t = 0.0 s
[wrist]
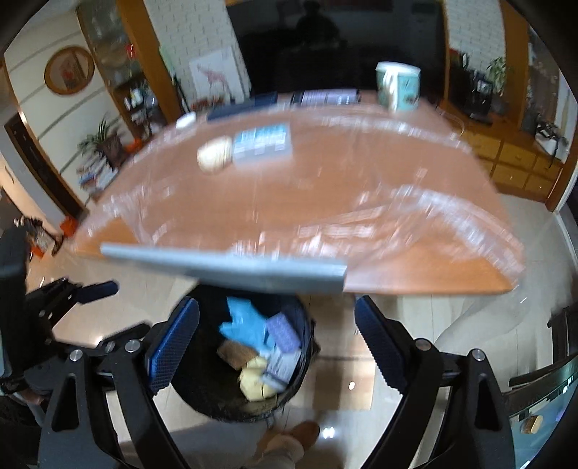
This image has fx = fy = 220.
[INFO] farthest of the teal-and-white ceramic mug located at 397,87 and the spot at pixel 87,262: spot at pixel 87,262
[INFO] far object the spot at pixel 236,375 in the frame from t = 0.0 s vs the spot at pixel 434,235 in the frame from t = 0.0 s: spot at pixel 236,375 in the frame from t = 0.0 s
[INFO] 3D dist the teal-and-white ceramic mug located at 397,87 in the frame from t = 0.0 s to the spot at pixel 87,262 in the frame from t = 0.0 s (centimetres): 222
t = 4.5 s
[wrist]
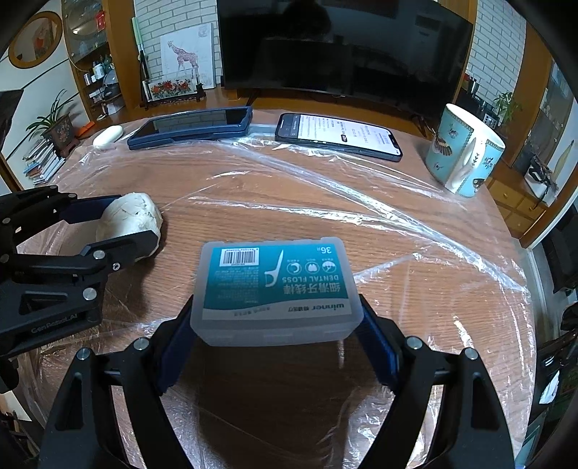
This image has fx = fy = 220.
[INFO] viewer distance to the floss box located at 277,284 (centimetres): 10
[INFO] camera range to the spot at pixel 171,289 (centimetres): 13
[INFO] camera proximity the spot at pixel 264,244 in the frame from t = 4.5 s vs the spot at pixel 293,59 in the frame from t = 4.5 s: spot at pixel 264,244 in the frame from t = 4.5 s
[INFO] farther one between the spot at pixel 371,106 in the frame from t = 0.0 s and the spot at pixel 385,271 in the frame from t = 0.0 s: spot at pixel 371,106 in the frame from t = 0.0 s
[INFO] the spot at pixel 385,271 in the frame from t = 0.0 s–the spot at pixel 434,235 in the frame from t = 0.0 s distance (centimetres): 6
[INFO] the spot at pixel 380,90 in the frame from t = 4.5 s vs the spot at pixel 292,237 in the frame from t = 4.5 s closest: spot at pixel 292,237 in the frame from t = 4.5 s
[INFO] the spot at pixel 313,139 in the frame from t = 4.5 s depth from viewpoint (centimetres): 21
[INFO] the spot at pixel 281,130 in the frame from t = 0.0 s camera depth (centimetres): 27
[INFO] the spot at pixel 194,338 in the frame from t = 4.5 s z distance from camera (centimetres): 9
